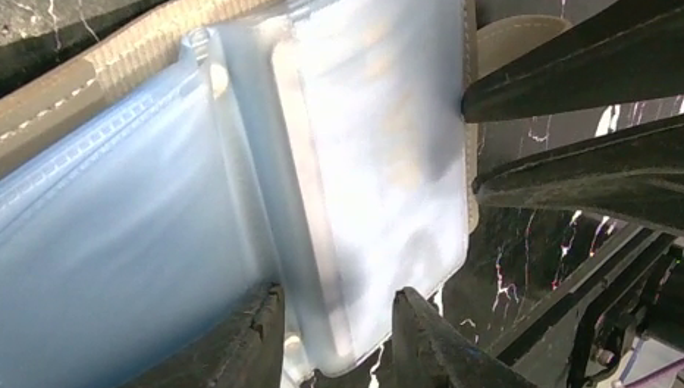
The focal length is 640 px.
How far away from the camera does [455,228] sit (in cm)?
18.1

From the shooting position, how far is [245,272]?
13.1 cm

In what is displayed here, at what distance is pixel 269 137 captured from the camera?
0.395 ft

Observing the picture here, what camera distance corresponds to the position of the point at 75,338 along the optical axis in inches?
4.01

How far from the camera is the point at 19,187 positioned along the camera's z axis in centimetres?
9.2

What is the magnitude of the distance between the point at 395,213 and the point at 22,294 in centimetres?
8.8

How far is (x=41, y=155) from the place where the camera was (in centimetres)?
9.5

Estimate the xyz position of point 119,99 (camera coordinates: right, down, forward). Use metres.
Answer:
(-0.036, -0.015, 0.103)

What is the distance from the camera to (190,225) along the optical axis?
4.55 inches

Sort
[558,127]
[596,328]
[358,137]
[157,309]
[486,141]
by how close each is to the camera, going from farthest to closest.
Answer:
1. [596,328]
2. [558,127]
3. [486,141]
4. [358,137]
5. [157,309]

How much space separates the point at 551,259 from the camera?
0.938ft

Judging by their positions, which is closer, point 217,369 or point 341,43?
point 217,369

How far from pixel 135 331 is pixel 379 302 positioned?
70 millimetres

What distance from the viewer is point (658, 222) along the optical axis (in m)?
0.155

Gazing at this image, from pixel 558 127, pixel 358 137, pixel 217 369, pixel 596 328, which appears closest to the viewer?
pixel 217 369

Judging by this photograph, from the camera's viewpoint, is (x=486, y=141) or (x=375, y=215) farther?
(x=486, y=141)

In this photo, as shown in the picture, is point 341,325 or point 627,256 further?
point 627,256

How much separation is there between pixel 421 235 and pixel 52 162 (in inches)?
3.94

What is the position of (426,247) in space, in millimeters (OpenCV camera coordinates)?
(23, 15, 172)

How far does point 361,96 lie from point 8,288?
0.075m

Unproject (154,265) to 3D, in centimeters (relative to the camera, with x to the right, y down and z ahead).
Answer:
(-3.3, 1.3, 11.2)

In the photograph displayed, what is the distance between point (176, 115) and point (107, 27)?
0.68 inches

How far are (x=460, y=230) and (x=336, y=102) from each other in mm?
72
